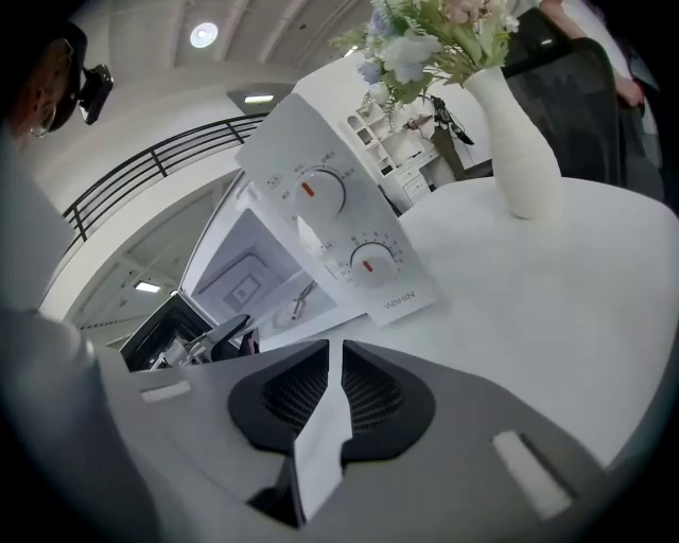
| the point at 248,342 camera distance | 20.6 cm |
| the point at 274,358 observed depth | 7.4 cm |
| the point at 341,255 depth | 14.2 cm |
| camera proximity the point at 222,235 vs the point at 284,161 | the point at 284,161 |
| the point at 341,255 / the point at 222,235 distance | 15.5 cm |
| camera depth of the point at 248,140 | 9.5 cm |
